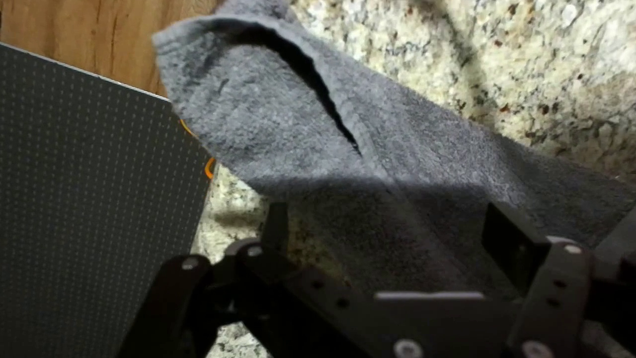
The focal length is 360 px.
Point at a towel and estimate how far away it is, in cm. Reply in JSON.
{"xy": [278, 109], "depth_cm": 17.2}
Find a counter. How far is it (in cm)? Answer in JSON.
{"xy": [542, 54], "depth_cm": 23.4}
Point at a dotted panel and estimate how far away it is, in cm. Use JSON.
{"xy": [89, 199], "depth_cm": 118.7}
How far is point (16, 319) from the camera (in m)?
1.365
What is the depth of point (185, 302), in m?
0.090
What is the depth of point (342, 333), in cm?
7.5
